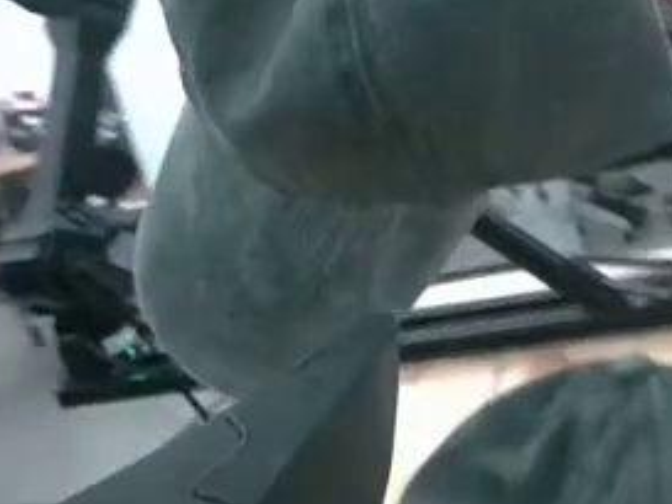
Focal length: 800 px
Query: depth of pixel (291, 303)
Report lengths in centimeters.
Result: Approximately 21.6 cm
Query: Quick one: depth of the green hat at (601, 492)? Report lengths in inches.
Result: Approximately 10.0 in
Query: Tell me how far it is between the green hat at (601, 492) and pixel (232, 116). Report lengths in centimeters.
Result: Approximately 17.1 cm
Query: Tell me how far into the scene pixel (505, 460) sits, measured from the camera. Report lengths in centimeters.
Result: Approximately 31.6 cm
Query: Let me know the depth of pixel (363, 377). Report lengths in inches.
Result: Approximately 3.4 in
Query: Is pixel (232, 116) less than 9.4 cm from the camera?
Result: No
